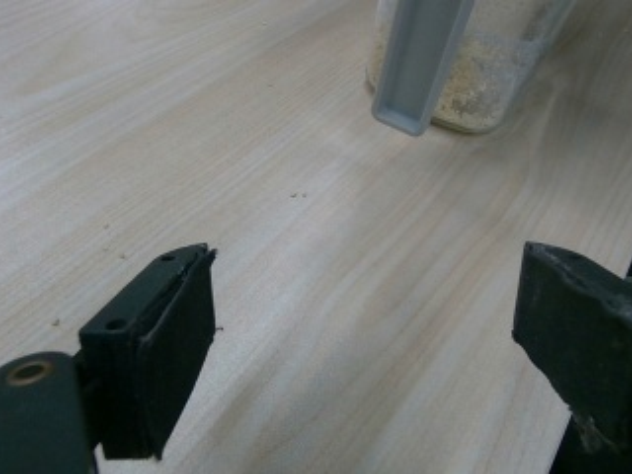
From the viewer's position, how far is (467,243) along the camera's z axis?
16.0cm

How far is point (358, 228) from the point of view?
0.160 meters

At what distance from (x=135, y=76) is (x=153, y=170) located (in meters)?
0.061

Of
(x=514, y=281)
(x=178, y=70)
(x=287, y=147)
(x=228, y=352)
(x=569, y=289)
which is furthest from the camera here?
(x=178, y=70)

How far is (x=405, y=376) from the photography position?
13.0 cm

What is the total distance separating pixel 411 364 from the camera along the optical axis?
13.2cm

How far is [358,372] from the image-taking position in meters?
0.130

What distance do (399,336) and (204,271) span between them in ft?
0.243

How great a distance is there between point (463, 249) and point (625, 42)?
0.674ft

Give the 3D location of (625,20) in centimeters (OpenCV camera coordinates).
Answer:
(20.1, -14.1, 26.9)

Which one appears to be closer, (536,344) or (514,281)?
(536,344)

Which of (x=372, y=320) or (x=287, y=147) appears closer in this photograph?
(x=372, y=320)

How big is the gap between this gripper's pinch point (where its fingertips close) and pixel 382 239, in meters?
0.047

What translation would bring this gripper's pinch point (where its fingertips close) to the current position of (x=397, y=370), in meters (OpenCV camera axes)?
(0.011, 0.034, 0.018)

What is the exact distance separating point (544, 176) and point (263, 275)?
0.423 ft

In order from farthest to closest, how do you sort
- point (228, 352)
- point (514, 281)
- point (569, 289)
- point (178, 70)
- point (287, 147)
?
point (178, 70)
point (287, 147)
point (514, 281)
point (228, 352)
point (569, 289)

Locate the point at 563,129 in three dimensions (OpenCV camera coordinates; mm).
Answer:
(120, -52, 202)

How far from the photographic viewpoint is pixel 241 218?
0.159m

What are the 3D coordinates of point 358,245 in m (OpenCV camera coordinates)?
(0.015, 0.003, 0.156)

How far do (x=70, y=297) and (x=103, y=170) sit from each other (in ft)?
0.176

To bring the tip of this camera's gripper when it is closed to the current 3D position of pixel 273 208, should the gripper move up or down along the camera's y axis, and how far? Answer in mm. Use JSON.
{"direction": "up", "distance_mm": 18}

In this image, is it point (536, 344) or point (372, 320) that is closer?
point (536, 344)

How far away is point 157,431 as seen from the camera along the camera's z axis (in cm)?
6.7

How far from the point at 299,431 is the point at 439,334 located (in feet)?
0.176

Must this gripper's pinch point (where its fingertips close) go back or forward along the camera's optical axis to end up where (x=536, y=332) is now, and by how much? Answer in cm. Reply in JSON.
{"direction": "back", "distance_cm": 2.5}

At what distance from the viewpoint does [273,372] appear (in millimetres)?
128

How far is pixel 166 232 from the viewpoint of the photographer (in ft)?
0.504
